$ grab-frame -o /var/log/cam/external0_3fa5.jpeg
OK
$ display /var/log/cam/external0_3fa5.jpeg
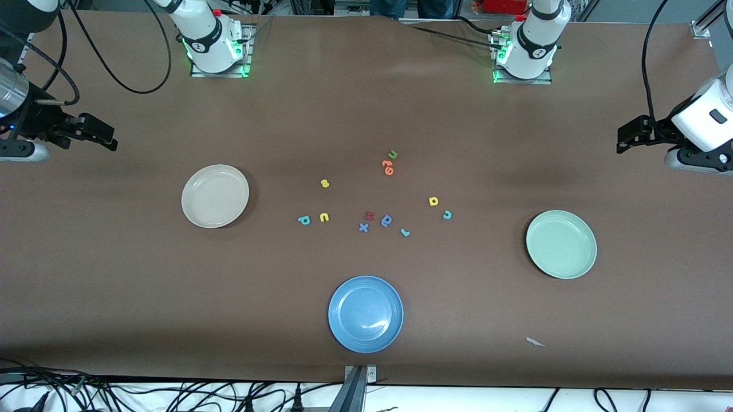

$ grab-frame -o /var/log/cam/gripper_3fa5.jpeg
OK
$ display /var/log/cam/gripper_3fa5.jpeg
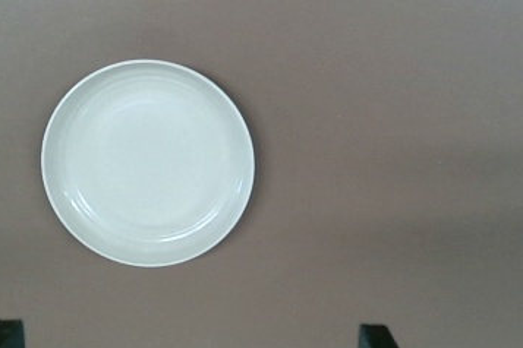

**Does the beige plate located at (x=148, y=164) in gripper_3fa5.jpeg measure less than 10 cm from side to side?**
Nope

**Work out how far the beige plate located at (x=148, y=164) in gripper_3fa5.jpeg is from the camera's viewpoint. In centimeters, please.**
Approximately 54.8 cm

